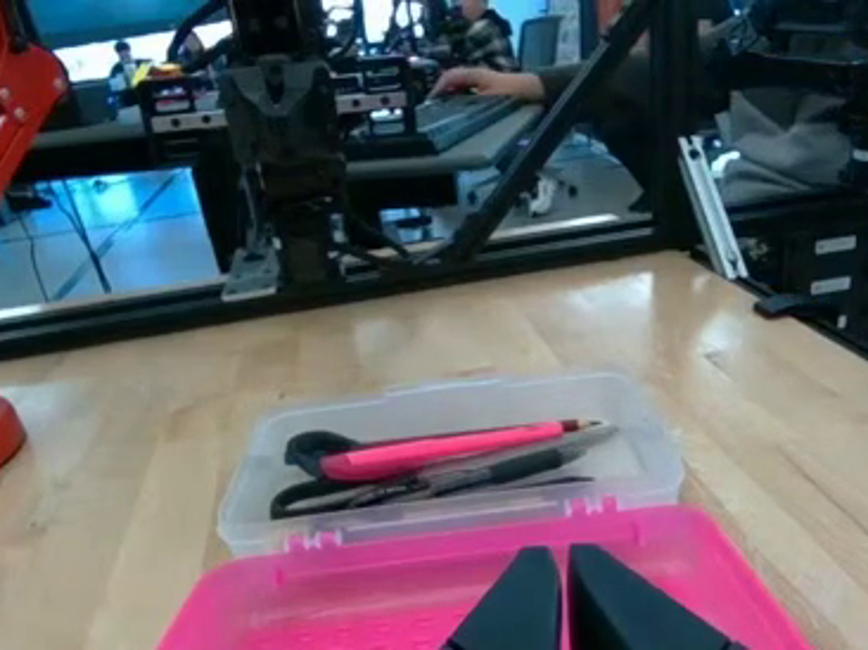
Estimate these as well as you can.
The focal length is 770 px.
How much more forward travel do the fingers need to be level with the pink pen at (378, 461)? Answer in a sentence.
For the fingertips to be even with the pink pen at (378, 461), the arm must advance 27.3 centimetres.
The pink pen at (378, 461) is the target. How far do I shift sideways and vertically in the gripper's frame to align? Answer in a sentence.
In the gripper frame, pointing the fingers straight at the pink pen at (378, 461) calls for a shift of 6.5 centimetres to the left and 9.3 centimetres down.
